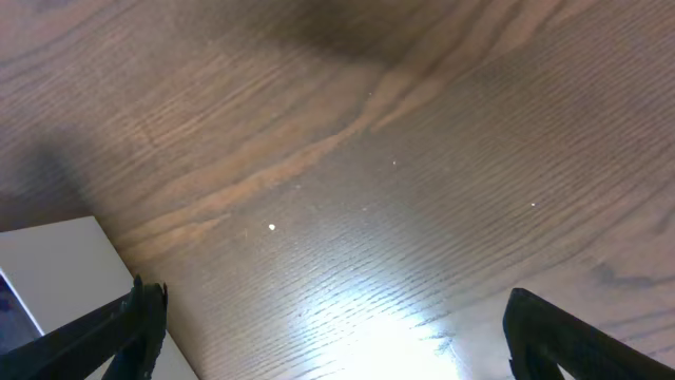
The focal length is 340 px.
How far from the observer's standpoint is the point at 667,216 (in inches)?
10.25

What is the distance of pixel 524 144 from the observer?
0.266 meters

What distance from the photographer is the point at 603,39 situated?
0.255m

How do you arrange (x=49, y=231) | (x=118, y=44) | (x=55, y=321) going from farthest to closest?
(x=118, y=44), (x=49, y=231), (x=55, y=321)

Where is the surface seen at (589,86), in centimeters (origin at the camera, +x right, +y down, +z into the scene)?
(19.5, -7.8, 25.9)

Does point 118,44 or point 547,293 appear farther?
point 118,44

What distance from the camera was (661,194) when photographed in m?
0.260

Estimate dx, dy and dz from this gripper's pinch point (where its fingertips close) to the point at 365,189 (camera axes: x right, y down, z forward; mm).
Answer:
(26, -34, 186)

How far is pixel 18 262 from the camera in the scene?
0.224 m

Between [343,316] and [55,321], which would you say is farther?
[343,316]

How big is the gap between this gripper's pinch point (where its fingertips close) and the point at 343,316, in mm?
209

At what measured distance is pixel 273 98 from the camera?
28.3 centimetres

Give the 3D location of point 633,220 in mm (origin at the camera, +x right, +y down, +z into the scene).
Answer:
(232, 25, 263)

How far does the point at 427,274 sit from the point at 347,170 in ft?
0.355

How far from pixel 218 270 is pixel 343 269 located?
0.357 ft

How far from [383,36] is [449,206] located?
146mm

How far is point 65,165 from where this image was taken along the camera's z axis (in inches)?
12.03

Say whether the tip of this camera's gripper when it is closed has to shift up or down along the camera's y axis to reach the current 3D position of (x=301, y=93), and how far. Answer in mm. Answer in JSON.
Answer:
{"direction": "up", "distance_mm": 113}

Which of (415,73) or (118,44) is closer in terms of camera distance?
(415,73)

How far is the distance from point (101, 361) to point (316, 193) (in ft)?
0.719

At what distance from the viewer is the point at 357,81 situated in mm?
275

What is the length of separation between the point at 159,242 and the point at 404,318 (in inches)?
8.75

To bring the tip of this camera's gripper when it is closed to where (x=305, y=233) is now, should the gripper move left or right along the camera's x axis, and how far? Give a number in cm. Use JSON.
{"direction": "left", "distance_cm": 2.4}

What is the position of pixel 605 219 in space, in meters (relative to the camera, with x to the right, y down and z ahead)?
(0.212, 0.024, 0.265)

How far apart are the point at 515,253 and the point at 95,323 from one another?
0.282m

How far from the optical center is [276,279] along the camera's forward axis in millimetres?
293

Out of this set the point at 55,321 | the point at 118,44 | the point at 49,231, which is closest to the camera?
the point at 55,321
